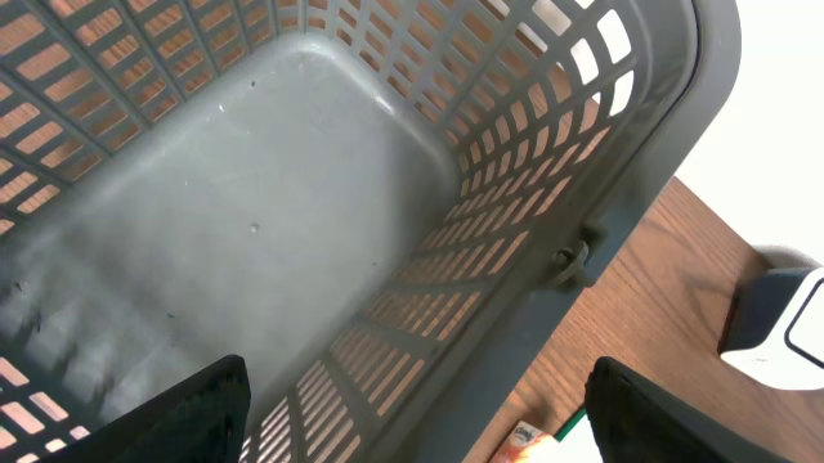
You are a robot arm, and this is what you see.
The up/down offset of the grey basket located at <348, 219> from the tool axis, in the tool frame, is 8.5 centimetres down.
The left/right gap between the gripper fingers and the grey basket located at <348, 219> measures 6.1 centimetres to the left.
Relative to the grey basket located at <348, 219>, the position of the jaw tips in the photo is lower.
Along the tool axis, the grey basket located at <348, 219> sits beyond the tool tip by 27.7 centimetres.
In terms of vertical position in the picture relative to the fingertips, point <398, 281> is further up.
